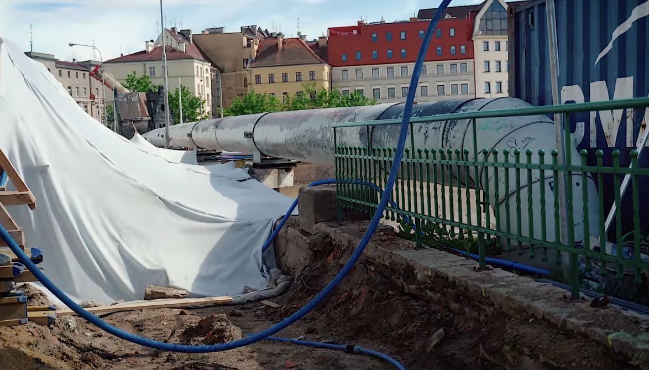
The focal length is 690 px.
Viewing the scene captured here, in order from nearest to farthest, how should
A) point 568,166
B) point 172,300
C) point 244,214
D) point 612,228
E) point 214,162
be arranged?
1. point 568,166
2. point 612,228
3. point 172,300
4. point 244,214
5. point 214,162

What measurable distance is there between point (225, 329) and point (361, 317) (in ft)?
3.51

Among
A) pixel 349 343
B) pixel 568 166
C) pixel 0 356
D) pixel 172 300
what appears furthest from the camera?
pixel 172 300

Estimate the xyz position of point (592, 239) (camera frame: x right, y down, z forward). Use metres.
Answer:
(2.14, 0.43, 5.54)

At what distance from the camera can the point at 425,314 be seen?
466 centimetres

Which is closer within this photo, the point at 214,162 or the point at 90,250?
the point at 90,250

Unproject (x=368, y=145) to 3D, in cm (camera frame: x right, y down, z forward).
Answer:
(41, -36, 641)

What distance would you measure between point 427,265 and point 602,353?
1.75 meters

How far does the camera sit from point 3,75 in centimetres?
897

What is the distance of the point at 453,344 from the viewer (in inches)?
164

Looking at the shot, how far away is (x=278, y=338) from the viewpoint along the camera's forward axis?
215 inches

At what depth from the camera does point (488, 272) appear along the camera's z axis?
14.2 feet

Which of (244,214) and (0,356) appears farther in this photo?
(244,214)

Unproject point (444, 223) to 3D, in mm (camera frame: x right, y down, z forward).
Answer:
(856, 277, 4962)

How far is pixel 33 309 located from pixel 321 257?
2954 millimetres

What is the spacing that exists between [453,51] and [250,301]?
222ft

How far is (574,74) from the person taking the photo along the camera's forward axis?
699 cm

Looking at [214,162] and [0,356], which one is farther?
[214,162]

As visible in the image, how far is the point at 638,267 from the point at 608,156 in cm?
347

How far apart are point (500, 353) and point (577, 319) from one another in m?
0.52

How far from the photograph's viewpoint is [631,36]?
623cm

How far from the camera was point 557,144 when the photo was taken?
506 centimetres

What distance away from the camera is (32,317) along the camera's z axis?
15.3 feet
